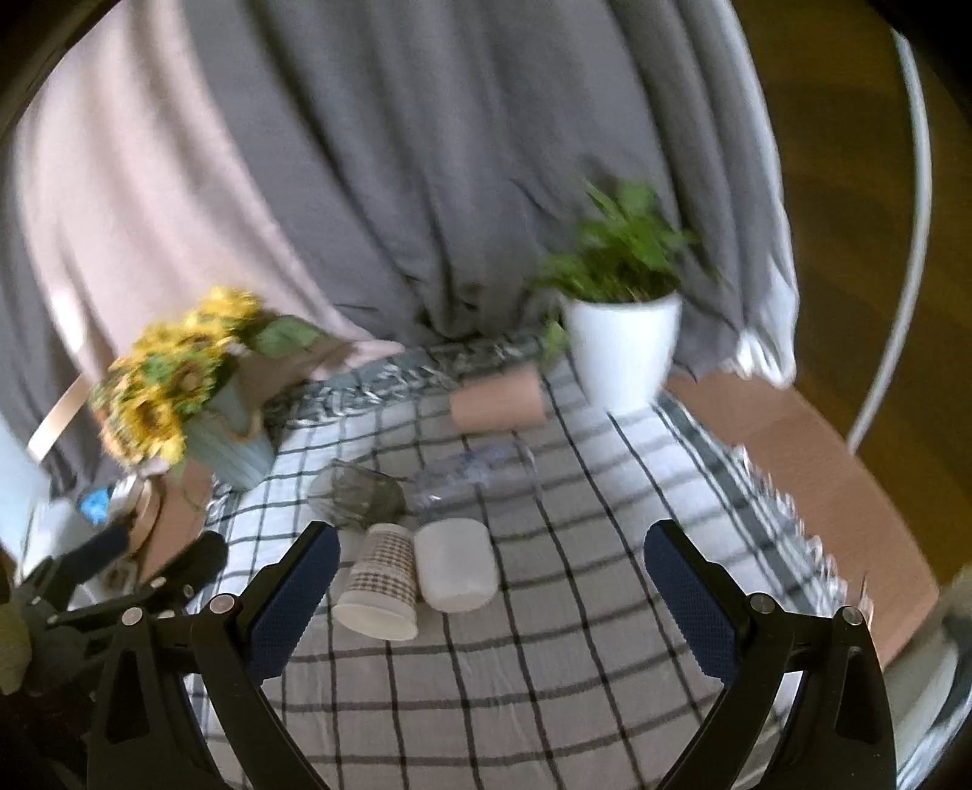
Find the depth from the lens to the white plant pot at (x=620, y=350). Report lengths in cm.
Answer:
That's 37.8 cm.
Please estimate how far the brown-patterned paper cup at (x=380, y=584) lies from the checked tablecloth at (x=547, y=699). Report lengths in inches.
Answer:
6.3 in or so.
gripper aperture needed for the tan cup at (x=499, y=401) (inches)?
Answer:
Best guess: 2.6 in.
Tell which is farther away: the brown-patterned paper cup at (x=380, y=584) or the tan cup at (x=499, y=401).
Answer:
I'd go with the tan cup.
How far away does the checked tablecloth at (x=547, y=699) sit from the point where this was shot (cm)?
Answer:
Maybe 22.5 cm.
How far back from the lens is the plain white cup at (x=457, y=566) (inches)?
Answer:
That's 10.9 in.
